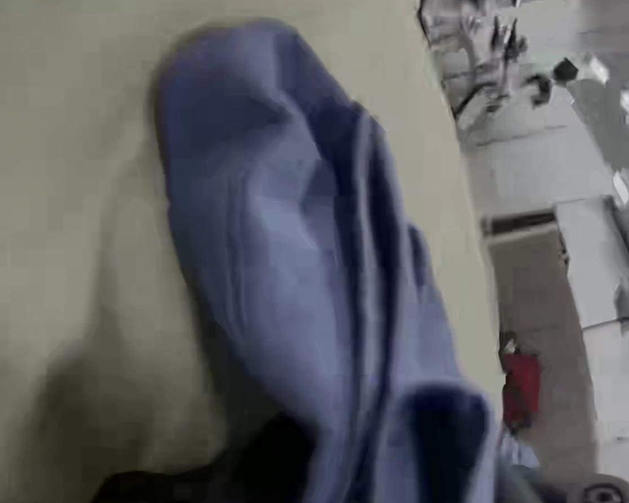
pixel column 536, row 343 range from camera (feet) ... 3
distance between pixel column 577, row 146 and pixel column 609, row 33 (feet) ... 11
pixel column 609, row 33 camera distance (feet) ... 9
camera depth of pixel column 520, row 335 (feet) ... 3
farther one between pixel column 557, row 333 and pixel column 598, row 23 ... pixel column 598, row 23
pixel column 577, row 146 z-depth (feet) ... 8
